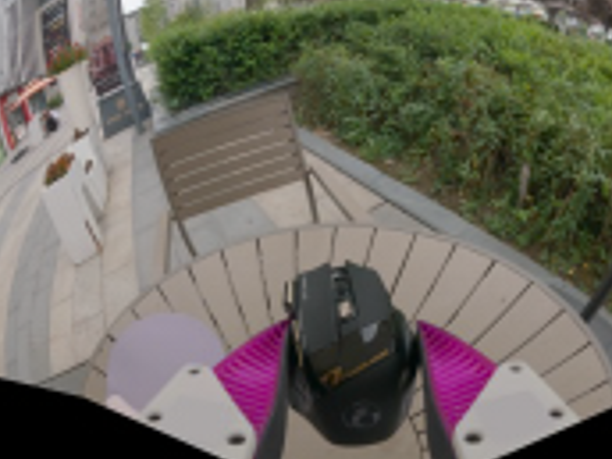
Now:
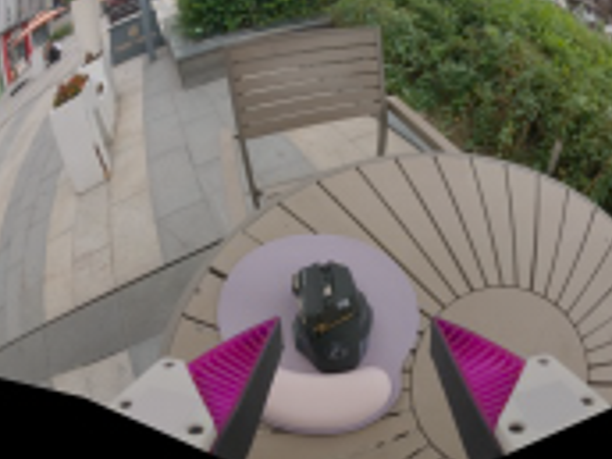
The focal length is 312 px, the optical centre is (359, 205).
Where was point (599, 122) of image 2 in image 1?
[566, 135]
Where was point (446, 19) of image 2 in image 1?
[404, 58]
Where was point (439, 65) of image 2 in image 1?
[400, 108]
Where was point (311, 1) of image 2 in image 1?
[279, 61]
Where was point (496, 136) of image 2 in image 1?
[462, 172]
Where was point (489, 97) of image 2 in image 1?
[447, 133]
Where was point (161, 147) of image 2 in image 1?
[146, 221]
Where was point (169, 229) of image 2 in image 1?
hidden
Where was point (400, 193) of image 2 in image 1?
[251, 273]
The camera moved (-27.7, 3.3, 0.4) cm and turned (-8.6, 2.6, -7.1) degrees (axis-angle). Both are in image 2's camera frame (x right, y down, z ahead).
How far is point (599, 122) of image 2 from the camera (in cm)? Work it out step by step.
In image 1: (566, 135)
Lens distortion: too large to triangulate
Depth by eye ≈ 121.4 cm
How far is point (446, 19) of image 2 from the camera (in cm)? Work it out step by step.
In image 1: (404, 58)
Lens distortion: too large to triangulate
Depth by eye ≈ 210.5 cm
